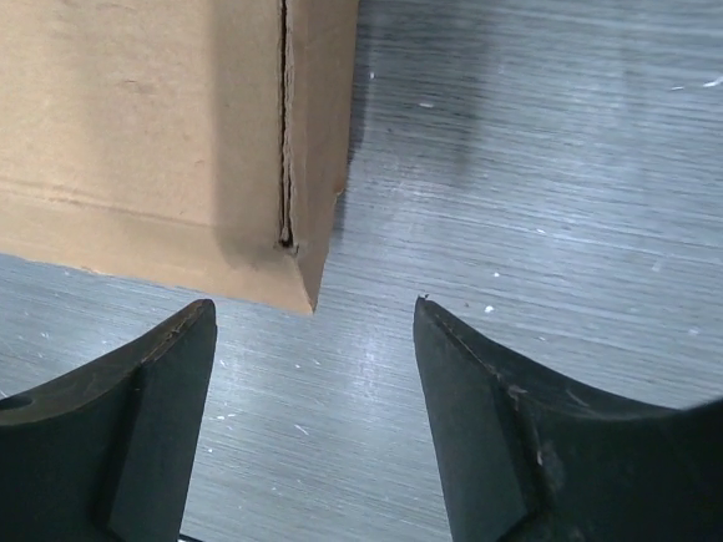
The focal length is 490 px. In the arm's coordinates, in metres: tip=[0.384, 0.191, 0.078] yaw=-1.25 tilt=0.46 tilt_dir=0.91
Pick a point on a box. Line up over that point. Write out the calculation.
Box: pixel (137, 105)
Going straight down, the gripper lands at: (318, 291)
Offset right in the picture ≈ -0.048 m
Offset up in the picture ≈ 0.057 m
Picture right, in the arm's axes = (cos(yaw), sin(yaw)) = (cos(-1.25), sin(-1.25)) = (0.315, -0.949)
Picture up, in the arm's axes = (-sin(yaw), cos(yaw)) = (0.949, 0.315)
Move = offset right × picture right + offset up × picture up = -0.048 × (0.315, -0.949) + 0.057 × (0.949, 0.315) = (0.039, 0.064) m
Goal = tip + move = (0.384, 0.191) + (0.039, 0.064) = (0.423, 0.255) m
Distance to move = √(0.039² + 0.064²) = 0.075 m
Lined up before the move (within 0.02 m)? 0.075 ≥ 0.02, so no
